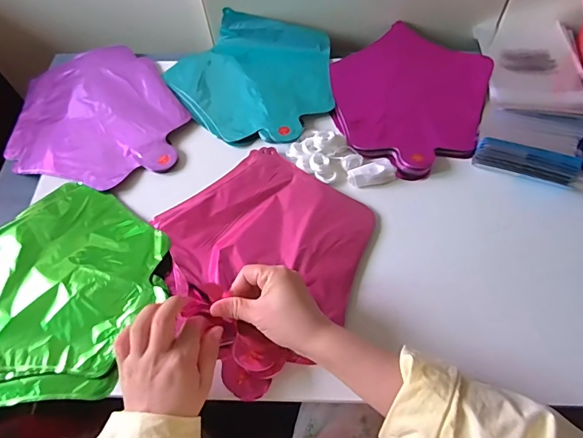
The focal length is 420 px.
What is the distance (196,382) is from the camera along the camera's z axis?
373 mm

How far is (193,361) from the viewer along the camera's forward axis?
37.6 cm

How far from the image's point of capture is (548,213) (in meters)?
0.526

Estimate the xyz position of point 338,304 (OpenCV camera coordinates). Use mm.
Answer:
(51, 91, 447)

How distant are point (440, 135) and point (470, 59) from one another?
14.1cm

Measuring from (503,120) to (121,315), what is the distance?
52.8 centimetres

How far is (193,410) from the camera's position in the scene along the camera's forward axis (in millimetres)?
377

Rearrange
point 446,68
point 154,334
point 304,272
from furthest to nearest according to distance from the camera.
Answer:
point 446,68 → point 304,272 → point 154,334

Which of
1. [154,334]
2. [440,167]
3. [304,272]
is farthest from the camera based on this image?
[440,167]

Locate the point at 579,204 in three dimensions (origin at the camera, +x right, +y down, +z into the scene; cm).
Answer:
(35.5, -1.8, 50.5)

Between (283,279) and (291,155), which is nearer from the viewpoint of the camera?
(283,279)

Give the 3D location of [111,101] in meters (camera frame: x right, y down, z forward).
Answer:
(-0.265, -0.173, 0.617)

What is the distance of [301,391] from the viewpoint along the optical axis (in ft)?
1.373

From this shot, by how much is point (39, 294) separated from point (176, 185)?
7.80 inches

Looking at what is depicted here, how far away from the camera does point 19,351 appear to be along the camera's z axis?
1.463 ft

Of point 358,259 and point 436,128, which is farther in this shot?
point 436,128

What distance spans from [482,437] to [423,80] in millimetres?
453

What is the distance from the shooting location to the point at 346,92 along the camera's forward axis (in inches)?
23.25

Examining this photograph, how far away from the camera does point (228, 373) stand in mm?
418

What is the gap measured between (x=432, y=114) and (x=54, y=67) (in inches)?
24.00

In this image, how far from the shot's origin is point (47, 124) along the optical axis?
621 millimetres

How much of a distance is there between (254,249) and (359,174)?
16.1 centimetres

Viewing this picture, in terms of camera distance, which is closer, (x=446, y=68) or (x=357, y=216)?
(x=357, y=216)
